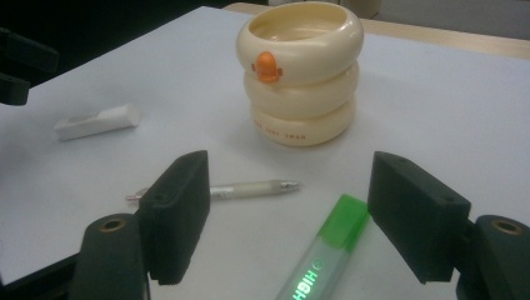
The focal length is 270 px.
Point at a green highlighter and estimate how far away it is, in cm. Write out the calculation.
Location: (311, 281)
Endpoints: (311, 245), (344, 266)
Span in the image = sqrt((344 - 311)^2 + (266 - 245)^2) = 39 px
Actual span: about 2.3 cm
Depth = focal length * actual span / span in the image = 270 * 2.3 / 39 = 15.9 cm
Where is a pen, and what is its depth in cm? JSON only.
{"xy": [244, 190], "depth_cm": 21.9}
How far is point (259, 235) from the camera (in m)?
0.198
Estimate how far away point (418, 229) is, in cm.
7.6
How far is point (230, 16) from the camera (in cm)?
52.5
